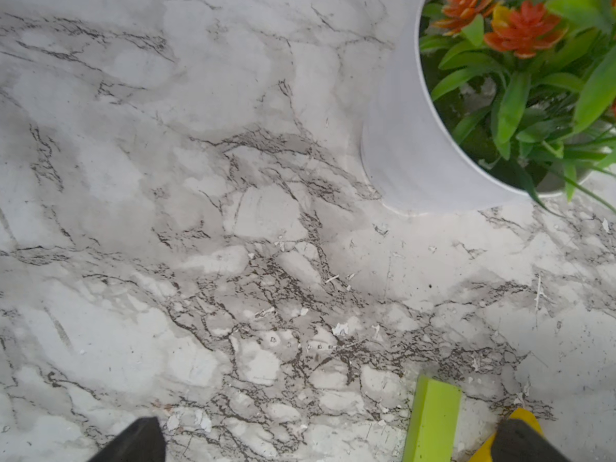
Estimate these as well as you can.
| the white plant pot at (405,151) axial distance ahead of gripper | 13.5 cm. |
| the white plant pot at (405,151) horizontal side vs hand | Right. |
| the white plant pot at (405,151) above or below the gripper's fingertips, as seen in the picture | Above. |
